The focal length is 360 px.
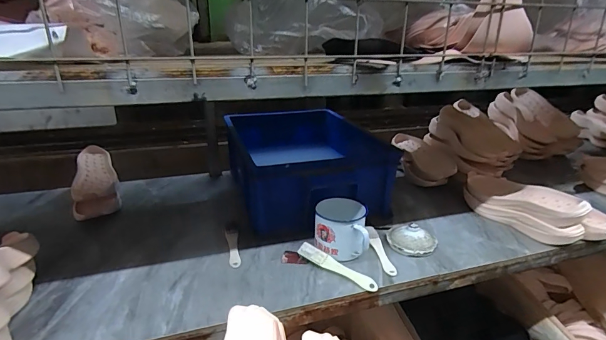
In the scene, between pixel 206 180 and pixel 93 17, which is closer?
pixel 93 17

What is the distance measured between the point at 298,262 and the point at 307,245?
0.038 metres

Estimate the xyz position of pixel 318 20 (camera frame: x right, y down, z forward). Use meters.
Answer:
(0.024, -0.228, 0.541)

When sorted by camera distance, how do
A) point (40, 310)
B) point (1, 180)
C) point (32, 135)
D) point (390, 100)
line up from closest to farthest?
point (40, 310), point (1, 180), point (32, 135), point (390, 100)

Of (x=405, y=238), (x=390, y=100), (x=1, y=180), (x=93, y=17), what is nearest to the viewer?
(x=93, y=17)

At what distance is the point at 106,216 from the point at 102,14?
581 mm

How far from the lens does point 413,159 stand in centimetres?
110.2

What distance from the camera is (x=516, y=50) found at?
1.750 ft

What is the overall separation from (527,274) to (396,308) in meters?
0.719

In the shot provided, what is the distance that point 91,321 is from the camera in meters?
0.562

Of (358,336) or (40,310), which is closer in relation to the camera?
(40,310)

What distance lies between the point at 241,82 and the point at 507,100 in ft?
4.153

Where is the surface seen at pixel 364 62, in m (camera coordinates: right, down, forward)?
(0.081, -0.141, 0.468)

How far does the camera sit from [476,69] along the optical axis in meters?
0.524

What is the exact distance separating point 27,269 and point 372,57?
0.650 meters

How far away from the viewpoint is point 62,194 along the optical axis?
0.973 metres

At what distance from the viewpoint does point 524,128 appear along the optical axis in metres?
1.276

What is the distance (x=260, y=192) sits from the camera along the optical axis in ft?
2.400

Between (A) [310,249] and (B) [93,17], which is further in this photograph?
(A) [310,249]

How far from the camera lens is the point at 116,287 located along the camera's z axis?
628mm

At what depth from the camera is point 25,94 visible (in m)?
0.372

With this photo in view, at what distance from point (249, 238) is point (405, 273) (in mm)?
326

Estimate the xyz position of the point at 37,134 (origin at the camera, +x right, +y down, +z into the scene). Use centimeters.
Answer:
(-153.8, -20.8, 206.3)
